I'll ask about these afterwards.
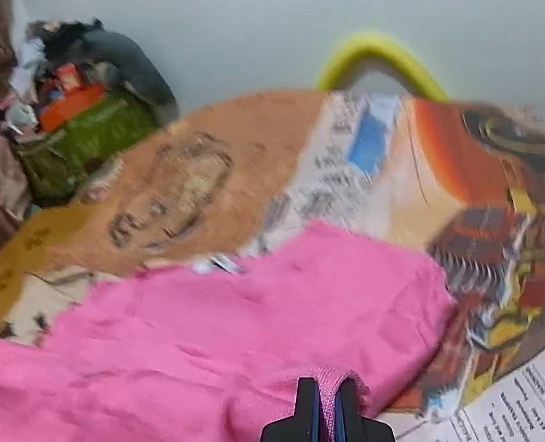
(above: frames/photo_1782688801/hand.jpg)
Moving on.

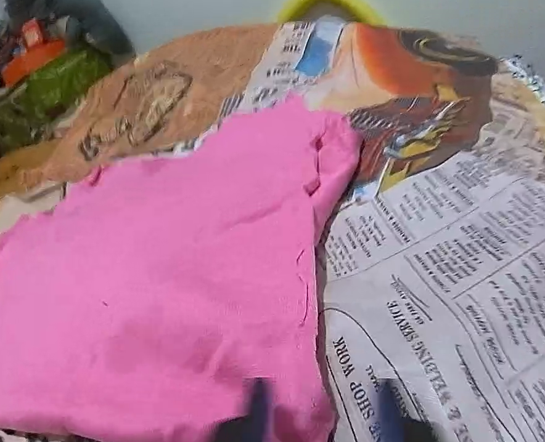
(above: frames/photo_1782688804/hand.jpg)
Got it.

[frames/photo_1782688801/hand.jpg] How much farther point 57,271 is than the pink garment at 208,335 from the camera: 28.3 centimetres.
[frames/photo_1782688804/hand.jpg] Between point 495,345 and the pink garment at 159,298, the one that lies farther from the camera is the pink garment at 159,298.
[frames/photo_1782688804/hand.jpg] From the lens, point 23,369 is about 18.1 centimetres away.
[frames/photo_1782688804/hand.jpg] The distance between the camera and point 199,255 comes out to 20.7 centimetres.
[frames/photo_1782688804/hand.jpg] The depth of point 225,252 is 20.5 centimetres.
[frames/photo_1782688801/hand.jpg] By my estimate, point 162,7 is 134.0 centimetres from the camera.
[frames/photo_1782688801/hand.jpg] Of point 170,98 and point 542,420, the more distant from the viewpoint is point 170,98.
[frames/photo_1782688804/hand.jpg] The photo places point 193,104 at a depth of 51.1 centimetres.
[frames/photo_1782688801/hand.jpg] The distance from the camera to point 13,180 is 153.6 centimetres.
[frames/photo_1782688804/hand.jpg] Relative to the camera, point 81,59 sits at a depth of 141.9 centimetres.
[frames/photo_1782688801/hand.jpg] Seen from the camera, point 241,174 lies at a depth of 49.1 centimetres.
